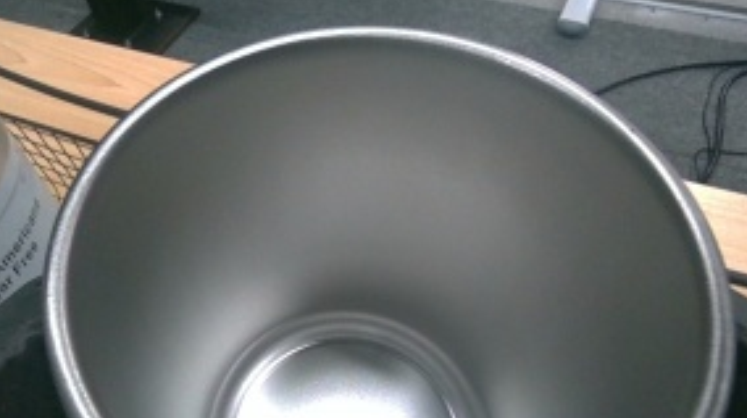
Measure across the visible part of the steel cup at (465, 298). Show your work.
Actual size ≈ 8.0 cm
Edge pixels: (46, 298), (729, 298)
Size in the image = 729 − 46 = 683 px
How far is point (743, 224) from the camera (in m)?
0.30
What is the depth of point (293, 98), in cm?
9.1
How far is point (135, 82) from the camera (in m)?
0.41
